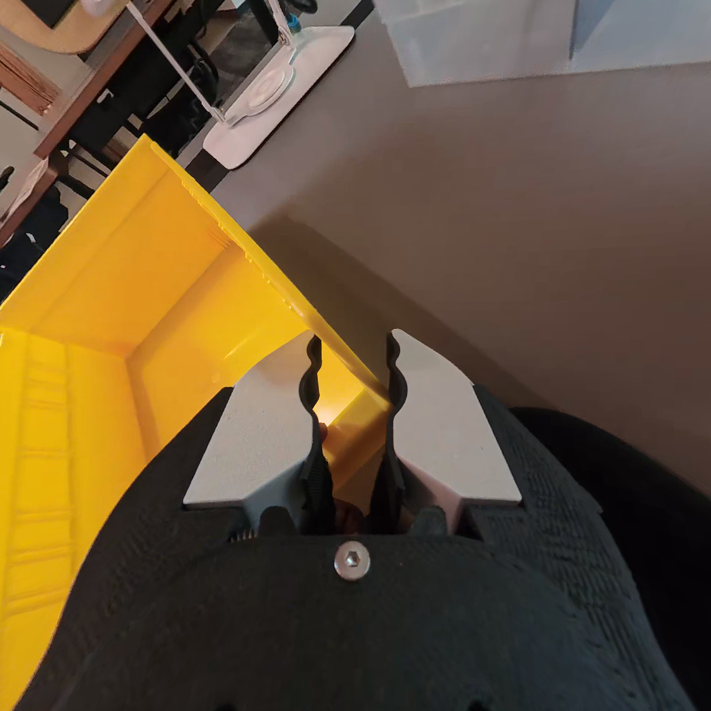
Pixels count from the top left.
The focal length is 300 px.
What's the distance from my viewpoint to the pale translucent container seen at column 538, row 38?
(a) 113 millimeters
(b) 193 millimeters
(b)
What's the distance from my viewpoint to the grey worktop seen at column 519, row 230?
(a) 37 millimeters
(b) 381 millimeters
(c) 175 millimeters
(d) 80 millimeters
(c)
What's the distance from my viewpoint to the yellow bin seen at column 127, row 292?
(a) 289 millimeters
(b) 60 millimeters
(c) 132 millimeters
(a)
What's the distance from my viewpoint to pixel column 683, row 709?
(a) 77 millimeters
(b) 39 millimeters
(b)
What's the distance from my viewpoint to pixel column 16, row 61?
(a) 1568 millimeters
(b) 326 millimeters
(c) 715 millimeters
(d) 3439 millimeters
(a)
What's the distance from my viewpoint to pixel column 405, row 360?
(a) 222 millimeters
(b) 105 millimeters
(b)
